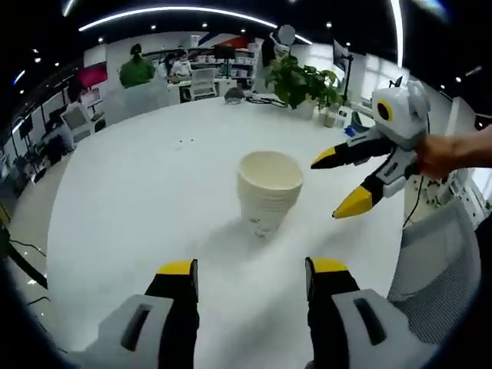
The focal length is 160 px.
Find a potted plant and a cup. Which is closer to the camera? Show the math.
Potted plant: pixel (303, 88), depth ~ 61.8 cm
Cup: pixel (270, 178), depth ~ 17.9 cm
Depths: 17.9 < 61.8
Answer: cup
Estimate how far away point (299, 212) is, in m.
0.28
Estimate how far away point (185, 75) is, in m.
3.02
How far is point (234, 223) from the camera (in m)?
0.25
